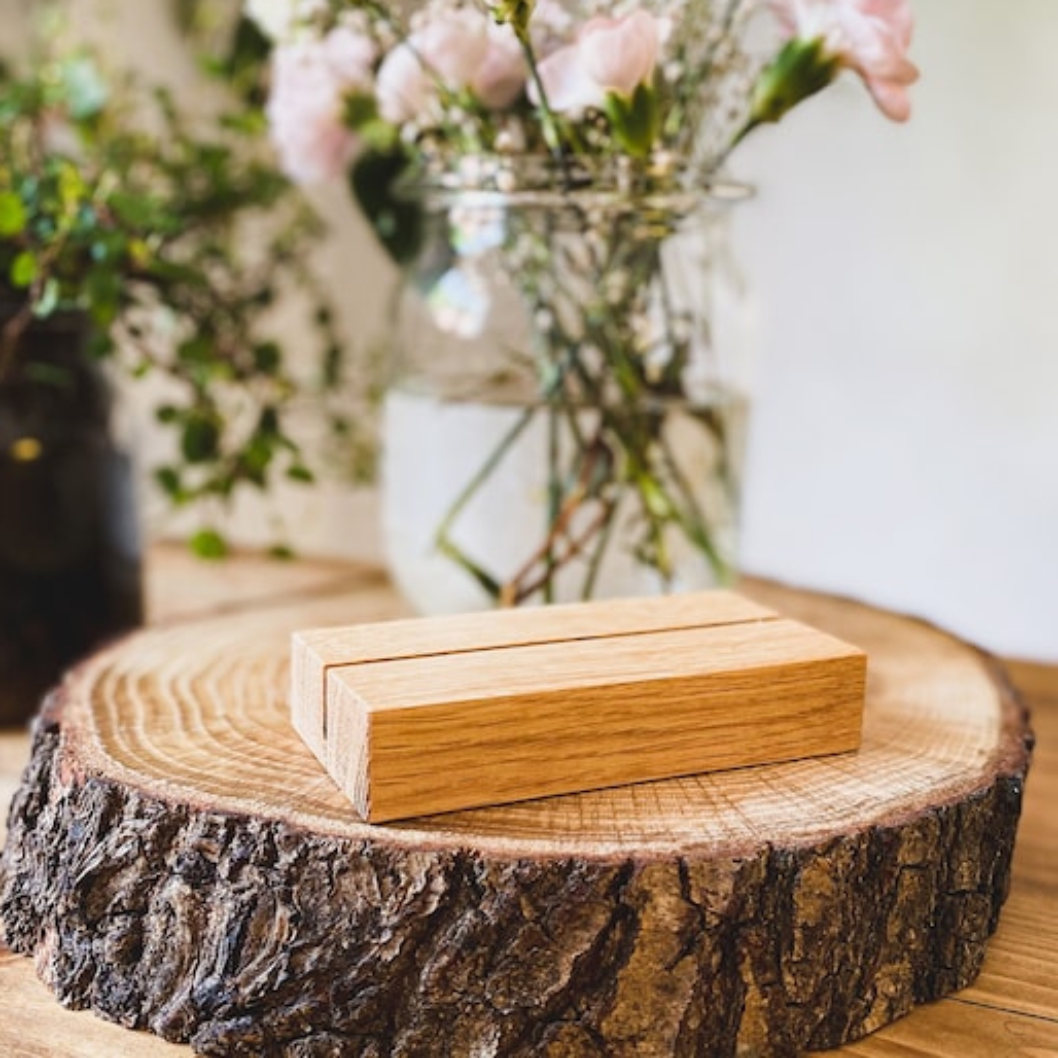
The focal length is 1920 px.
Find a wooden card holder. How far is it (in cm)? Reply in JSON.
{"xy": [567, 698], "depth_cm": 36.5}
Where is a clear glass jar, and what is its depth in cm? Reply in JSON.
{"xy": [560, 392], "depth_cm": 44.8}
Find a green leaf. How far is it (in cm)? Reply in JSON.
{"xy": [388, 202], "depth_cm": 49.3}
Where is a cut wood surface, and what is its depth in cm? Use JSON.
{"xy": [507, 898], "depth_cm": 34.5}
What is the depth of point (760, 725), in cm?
38.4
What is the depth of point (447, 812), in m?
0.362
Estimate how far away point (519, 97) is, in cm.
44.1
